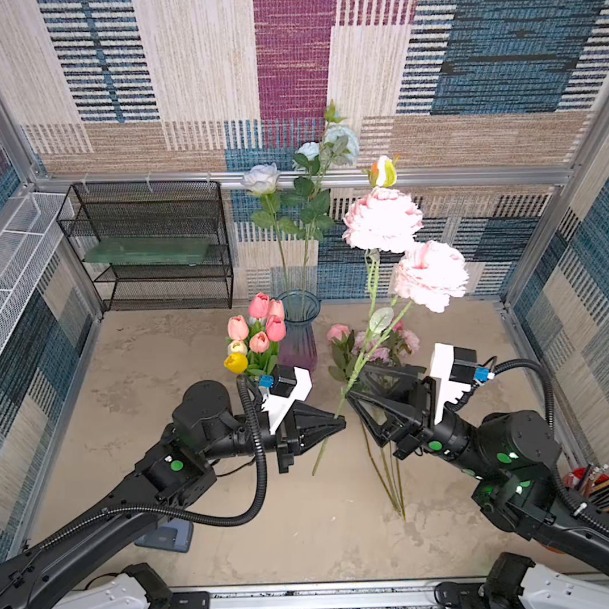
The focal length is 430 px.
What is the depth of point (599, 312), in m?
0.920
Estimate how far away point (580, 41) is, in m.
0.777
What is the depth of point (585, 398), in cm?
97.6
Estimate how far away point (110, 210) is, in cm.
103.8
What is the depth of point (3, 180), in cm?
87.4
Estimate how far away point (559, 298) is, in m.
1.054
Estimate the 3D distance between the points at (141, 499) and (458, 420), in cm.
39.4
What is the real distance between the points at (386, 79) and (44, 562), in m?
0.925
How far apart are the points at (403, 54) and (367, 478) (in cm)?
82.2
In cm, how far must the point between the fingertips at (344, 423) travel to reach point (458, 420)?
15.5
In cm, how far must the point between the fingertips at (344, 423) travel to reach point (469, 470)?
17.1
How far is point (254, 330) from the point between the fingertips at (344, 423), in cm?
24.9
